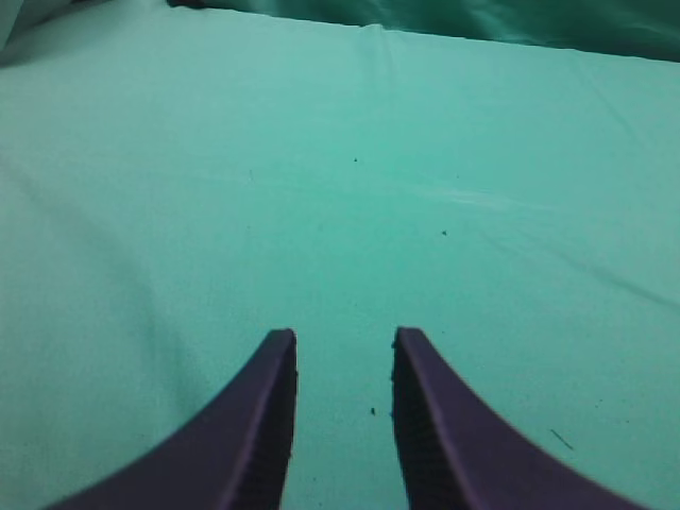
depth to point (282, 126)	442 mm
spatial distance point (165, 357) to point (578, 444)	206 mm
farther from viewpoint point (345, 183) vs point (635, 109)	point (635, 109)
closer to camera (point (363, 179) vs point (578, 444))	point (578, 444)
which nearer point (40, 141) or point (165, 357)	point (165, 357)
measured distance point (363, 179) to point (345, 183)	15 mm
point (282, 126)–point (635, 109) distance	350 mm
